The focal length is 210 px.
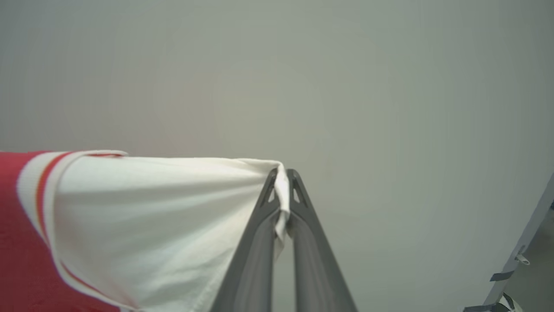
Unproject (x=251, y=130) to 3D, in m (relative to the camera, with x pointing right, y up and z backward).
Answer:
(-0.030, 0.030, -0.257)

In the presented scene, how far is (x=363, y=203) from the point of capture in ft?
0.993

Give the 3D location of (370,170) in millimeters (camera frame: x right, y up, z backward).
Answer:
(127, -22, -285)

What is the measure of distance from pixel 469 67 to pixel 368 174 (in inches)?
6.95

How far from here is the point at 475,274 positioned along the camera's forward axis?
0.378 metres

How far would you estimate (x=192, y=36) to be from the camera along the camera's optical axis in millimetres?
221

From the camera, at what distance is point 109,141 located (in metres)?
0.252

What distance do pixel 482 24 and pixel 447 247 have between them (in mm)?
330

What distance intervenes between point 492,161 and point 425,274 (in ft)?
0.720

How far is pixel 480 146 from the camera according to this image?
28.2 cm

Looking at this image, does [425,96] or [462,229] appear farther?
[462,229]

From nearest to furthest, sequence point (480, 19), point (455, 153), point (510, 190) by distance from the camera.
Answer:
point (480, 19), point (455, 153), point (510, 190)

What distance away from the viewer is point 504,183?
0.306 m

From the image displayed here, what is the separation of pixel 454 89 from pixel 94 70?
420 millimetres

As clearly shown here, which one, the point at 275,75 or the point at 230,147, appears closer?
the point at 275,75

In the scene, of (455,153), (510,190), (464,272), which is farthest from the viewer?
(464,272)

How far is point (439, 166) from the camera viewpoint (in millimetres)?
289

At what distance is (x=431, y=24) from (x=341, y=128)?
15.1 cm

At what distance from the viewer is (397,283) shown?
369 mm

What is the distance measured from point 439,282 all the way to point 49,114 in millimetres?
648

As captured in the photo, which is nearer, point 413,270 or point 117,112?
point 117,112

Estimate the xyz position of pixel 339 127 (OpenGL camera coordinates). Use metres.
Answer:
(0.078, 0.034, -0.262)

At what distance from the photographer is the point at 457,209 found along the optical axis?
317 millimetres
